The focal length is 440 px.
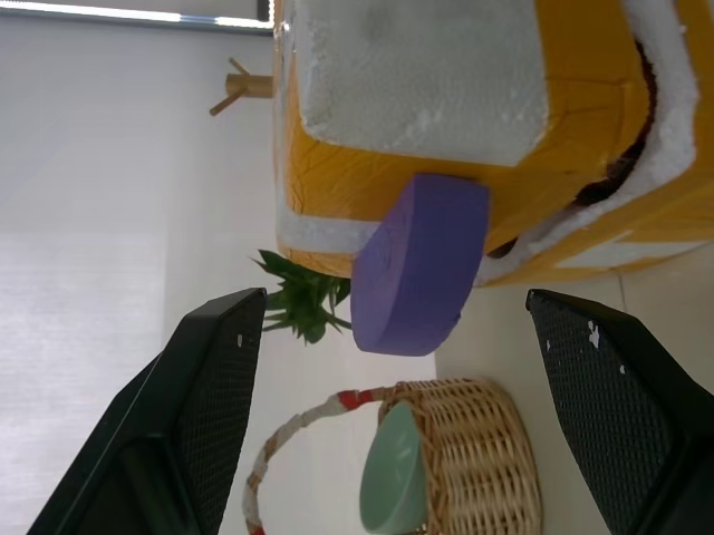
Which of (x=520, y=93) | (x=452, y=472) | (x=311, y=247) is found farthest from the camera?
(x=452, y=472)

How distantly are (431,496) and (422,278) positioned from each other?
0.908 ft

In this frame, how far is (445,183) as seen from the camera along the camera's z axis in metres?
0.102

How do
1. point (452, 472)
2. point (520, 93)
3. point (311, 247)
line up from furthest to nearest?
point (452, 472), point (311, 247), point (520, 93)

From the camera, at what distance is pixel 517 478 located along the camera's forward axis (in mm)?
344

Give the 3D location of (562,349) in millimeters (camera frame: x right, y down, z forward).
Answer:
(43, 17, 90)

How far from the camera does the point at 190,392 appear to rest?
0.207 feet

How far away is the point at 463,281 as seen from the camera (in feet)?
0.361

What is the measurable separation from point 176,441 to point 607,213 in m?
0.118

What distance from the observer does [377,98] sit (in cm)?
8.4

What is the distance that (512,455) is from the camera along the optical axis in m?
0.353

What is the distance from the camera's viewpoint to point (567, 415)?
0.087 meters

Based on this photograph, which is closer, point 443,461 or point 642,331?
point 642,331

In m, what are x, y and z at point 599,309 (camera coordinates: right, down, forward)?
(0.047, 0.008, 0.084)

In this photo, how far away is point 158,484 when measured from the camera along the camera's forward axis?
0.197 feet

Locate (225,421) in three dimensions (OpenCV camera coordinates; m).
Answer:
(-0.022, 0.026, 0.075)

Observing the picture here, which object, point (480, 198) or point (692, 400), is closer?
point (692, 400)

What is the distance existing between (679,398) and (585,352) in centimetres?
1.9

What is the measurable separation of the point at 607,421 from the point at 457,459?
0.301 meters

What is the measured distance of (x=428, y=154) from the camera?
0.095 metres

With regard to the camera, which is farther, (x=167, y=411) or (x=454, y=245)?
(x=454, y=245)

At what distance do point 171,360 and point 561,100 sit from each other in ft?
0.279

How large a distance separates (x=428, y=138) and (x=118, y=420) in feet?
0.243
